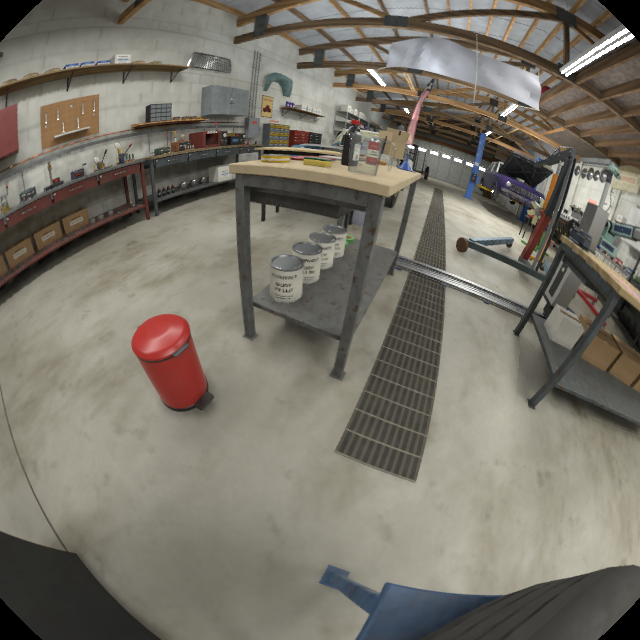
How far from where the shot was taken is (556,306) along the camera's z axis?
1.311 metres

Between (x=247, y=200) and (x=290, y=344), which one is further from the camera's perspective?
(x=290, y=344)

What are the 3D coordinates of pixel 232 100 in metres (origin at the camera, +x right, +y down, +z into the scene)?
(-1.666, -4.181, 3.390)

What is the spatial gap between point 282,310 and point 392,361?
2.145 ft

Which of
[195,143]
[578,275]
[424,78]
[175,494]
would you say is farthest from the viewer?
[424,78]

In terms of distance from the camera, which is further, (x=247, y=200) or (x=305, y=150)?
(x=305, y=150)

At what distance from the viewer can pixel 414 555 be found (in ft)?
1.957

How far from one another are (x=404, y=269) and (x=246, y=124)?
196.54 inches

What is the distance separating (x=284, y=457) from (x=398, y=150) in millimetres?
4667

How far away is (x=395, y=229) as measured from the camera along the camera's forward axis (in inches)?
126.02

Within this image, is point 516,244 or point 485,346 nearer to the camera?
point 485,346

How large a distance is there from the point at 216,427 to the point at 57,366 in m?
1.191

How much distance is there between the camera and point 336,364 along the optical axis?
1.178 metres

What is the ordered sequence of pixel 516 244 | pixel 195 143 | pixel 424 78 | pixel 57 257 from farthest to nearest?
pixel 424 78 > pixel 516 244 > pixel 195 143 > pixel 57 257

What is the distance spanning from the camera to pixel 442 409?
112.5cm

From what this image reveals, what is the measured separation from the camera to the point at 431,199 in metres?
6.101

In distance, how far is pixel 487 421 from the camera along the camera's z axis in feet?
3.499

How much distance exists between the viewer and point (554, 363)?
111.4 centimetres

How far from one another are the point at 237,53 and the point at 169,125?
2314 mm

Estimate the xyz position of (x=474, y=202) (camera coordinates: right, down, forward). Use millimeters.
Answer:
(6441, -4899, 8515)

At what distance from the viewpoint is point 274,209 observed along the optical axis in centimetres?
332.9

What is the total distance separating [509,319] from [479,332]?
21.73 inches

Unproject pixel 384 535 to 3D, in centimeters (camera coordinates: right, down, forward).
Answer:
(23.2, 77.5, 66.8)
